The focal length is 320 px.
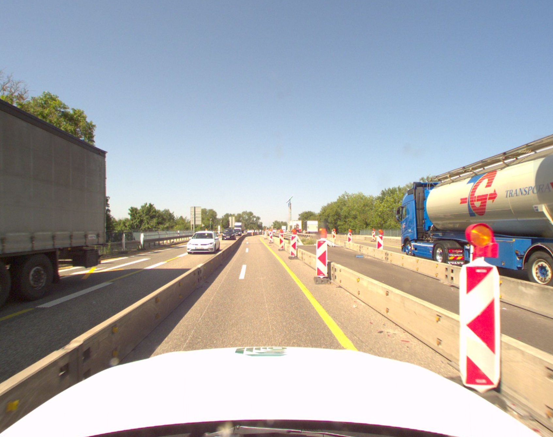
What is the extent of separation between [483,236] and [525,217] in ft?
5.04

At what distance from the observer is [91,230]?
8897mm

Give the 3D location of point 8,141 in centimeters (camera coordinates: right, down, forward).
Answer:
(-524, -147, 588)

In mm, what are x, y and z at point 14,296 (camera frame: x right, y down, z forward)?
(-5283, 1545, 5987)

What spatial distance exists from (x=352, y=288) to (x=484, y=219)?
6384 mm

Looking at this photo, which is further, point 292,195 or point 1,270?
point 292,195

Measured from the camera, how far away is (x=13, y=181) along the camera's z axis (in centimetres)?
596

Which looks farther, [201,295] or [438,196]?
[438,196]

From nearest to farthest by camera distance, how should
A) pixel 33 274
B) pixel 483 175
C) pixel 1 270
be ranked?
pixel 1 270 → pixel 33 274 → pixel 483 175

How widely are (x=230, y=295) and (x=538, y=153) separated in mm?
8783

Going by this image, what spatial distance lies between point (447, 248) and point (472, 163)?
352 centimetres

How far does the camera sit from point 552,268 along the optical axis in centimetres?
788

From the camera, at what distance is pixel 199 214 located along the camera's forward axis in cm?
6931

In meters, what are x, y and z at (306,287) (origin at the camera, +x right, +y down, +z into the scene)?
(0.73, 1.78, 8.24)

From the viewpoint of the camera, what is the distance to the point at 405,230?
17.8 metres

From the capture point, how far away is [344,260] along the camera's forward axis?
15.3 meters

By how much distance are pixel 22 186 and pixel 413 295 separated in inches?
299

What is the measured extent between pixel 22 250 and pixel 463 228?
14.2m

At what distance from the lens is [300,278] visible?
31.5 feet

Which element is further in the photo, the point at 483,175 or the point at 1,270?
the point at 483,175

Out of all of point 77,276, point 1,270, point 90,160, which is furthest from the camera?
point 90,160

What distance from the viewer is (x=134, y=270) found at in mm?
11573

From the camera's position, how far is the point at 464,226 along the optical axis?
41.0 ft
